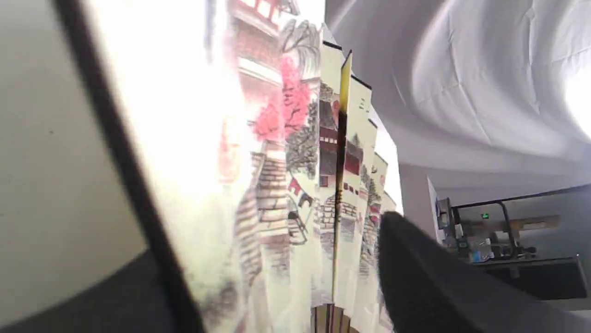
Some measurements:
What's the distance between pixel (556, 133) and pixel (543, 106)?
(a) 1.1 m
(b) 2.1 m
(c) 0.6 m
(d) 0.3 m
d
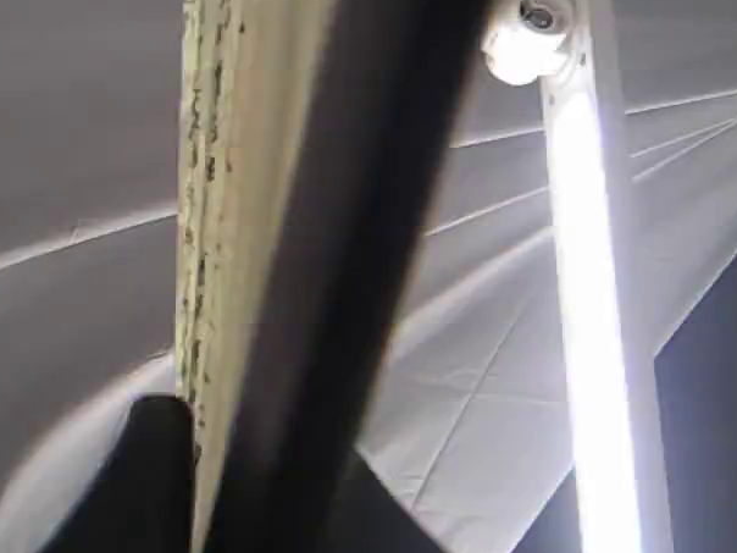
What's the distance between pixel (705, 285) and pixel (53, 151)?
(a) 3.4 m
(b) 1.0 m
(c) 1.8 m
b
